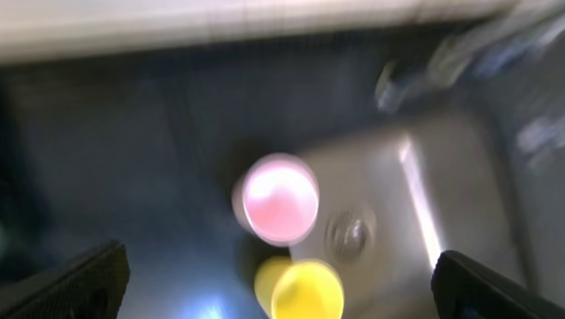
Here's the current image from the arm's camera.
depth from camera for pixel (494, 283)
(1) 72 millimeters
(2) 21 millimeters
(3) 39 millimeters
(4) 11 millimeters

(1) 72 millimeters

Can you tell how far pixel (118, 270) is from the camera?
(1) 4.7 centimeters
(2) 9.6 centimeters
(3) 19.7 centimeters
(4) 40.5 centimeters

(2) 9.6 centimeters

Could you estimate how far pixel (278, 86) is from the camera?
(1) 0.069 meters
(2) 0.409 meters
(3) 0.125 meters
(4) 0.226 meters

(2) 0.409 meters

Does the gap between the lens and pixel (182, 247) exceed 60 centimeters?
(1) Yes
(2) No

(2) No

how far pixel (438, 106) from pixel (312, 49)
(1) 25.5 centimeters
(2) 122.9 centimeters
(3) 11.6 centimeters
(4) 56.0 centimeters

(1) 25.5 centimeters

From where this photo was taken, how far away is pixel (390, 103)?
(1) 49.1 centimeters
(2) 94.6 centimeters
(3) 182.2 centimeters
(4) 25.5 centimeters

(1) 49.1 centimeters

